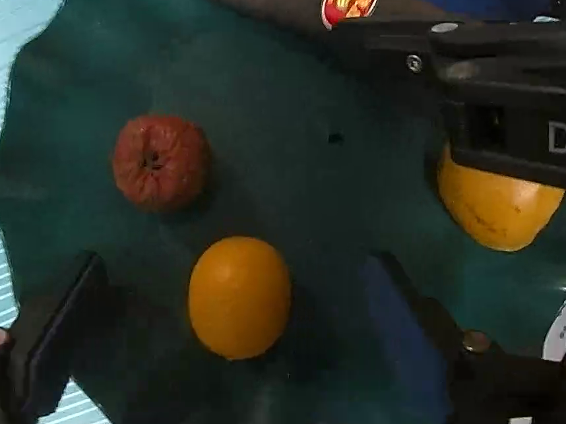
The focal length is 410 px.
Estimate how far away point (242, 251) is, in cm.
10.3
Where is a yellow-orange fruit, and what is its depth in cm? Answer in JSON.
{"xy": [238, 298], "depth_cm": 9.6}
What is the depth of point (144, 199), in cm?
11.9
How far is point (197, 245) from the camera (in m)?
0.135
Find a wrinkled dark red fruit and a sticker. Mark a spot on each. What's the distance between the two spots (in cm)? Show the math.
Wrinkled dark red fruit: pixel (160, 161), depth ≈ 11.9 cm
Sticker: pixel (350, 1), depth ≈ 13.9 cm
Difference in the image plane ≈ 8.8 cm
Depth difference = 13.9 − 11.9 = 2.0 cm
Straight-line distance = √(difference in the image plane² + depth difference²) = √(8.8² + 2.0²) = 9.0 cm
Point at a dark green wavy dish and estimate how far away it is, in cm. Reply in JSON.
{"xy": [297, 75], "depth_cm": 16.4}
